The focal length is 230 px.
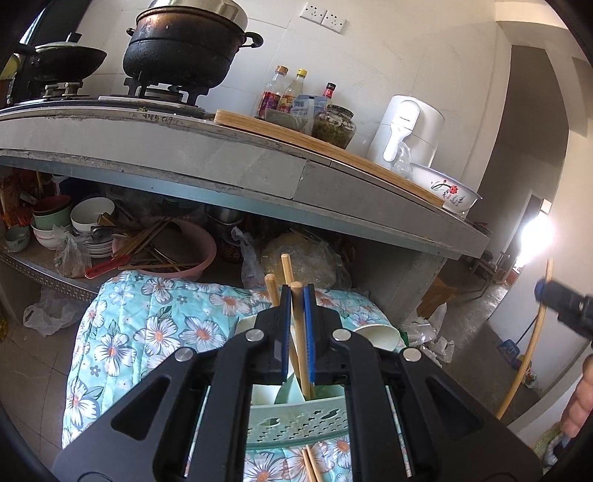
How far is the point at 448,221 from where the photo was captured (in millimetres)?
404

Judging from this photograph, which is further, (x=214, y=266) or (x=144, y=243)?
(x=214, y=266)

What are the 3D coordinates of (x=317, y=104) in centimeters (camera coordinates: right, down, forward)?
(6.0, -41.9, 63.8)

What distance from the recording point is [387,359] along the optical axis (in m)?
0.070

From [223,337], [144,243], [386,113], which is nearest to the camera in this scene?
[223,337]

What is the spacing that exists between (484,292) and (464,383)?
7.627 ft

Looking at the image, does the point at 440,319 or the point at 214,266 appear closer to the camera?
the point at 214,266

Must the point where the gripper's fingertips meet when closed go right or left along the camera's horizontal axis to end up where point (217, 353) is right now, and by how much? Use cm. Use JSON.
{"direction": "left", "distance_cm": 3.0}

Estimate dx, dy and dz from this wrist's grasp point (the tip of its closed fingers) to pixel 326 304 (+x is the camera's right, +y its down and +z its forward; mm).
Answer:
(61, 113, 343)

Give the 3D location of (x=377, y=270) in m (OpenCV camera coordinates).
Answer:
(0.239, 0.104, 0.651)

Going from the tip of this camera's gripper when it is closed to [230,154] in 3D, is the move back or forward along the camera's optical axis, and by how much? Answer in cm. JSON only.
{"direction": "forward", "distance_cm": 12.1}

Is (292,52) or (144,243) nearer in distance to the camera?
(144,243)

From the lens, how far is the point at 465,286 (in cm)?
251.7

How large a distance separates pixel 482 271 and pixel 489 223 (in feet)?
3.474

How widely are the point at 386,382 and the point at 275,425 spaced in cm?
15.8

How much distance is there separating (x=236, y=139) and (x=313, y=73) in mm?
668

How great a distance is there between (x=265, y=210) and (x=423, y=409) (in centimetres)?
30.8

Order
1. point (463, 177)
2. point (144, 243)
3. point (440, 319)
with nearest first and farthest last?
point (144, 243)
point (463, 177)
point (440, 319)

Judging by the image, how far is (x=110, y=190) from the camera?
1.908 ft

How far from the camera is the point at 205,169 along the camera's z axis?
0.251 metres

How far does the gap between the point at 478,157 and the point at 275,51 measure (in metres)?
1.321

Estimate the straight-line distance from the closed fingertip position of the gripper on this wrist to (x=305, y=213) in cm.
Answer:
20.1

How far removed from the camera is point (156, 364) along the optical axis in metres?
0.217

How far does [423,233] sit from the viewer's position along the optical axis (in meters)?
0.395

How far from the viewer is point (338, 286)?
0.674 meters

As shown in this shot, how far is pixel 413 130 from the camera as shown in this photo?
1.931ft

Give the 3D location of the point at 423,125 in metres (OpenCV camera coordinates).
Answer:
(0.407, -0.360, 0.597)
